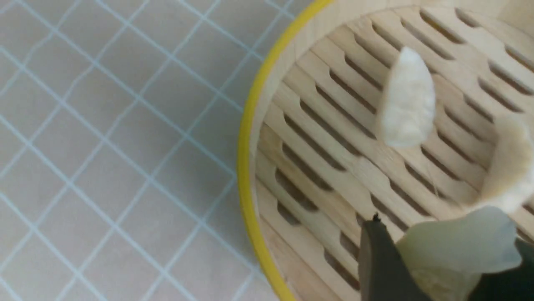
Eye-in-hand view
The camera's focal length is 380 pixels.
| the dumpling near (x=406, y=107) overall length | 5.7 centimeters |
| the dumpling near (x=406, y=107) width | 3.2 centimeters |
